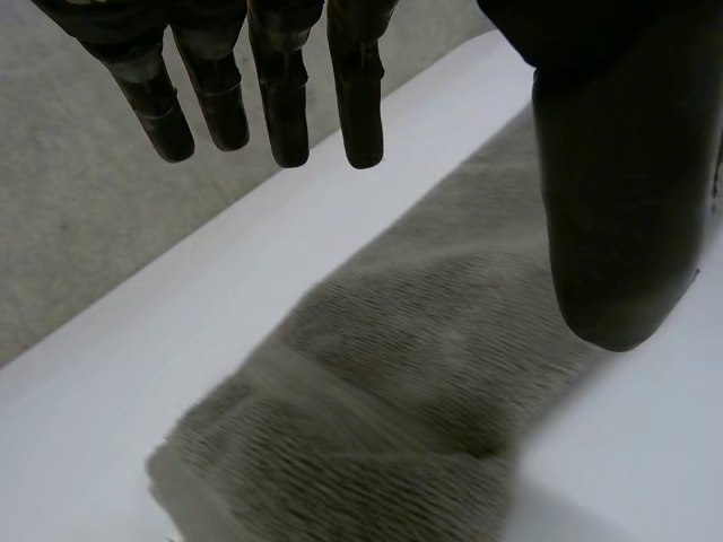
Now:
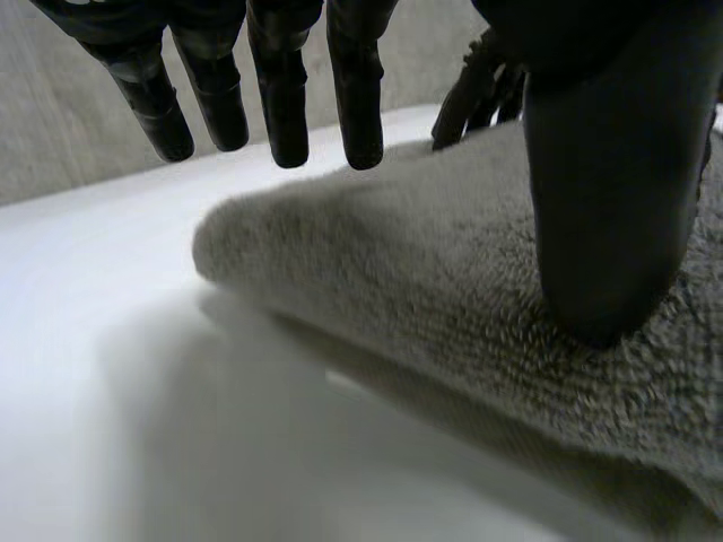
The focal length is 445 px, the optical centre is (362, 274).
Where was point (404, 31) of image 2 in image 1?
out of view
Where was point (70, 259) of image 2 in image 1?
[324, 244]
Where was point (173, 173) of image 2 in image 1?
[307, 166]
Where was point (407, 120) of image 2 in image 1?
[478, 55]
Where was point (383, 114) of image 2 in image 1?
[445, 57]
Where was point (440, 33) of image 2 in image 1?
out of view
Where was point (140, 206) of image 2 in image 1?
[321, 196]
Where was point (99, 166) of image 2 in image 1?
[241, 180]
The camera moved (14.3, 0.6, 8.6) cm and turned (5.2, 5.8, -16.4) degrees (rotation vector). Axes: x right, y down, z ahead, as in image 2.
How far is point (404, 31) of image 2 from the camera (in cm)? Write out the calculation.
Same point in image 1: out of view, so can't triangulate
Depth ≈ 86.6 cm
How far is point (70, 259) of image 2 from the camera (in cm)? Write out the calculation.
Same point in image 1: (324, 244)
Lens distortion: small
Without the rotation = (324, 244) rotated by (-5.2, -5.8, 16.4) degrees = (283, 268)
Shift in x = 283 - 70 = 213 px
Pixels from centre = 283 - 362 = -79 px
Depth = (focal length × move right - pixels from centre × move ahead) / shift = (445 × 14.3 - (-79) × 8.6) / 213 = (6363.5 - (-679.4)) / 213 = 7042.9 / 213 = 33.1 cm
